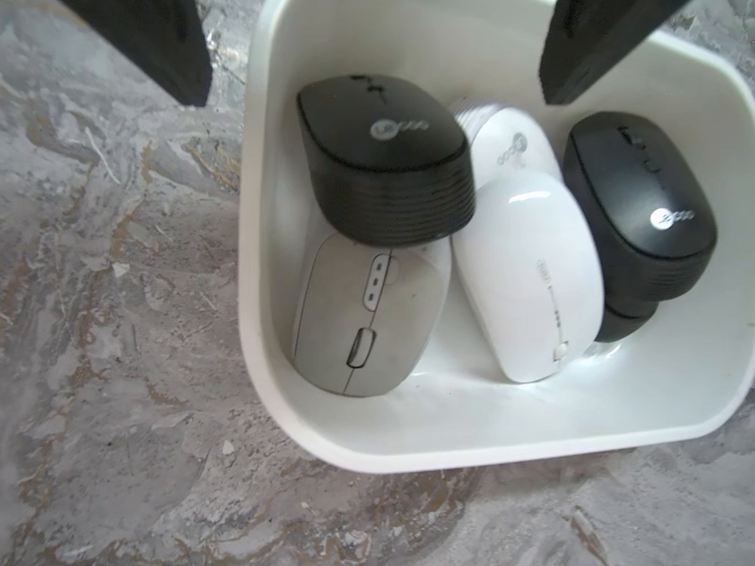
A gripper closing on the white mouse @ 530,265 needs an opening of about 57 mm.
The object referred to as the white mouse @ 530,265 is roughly 116 mm long.
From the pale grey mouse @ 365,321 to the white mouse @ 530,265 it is 74 mm.
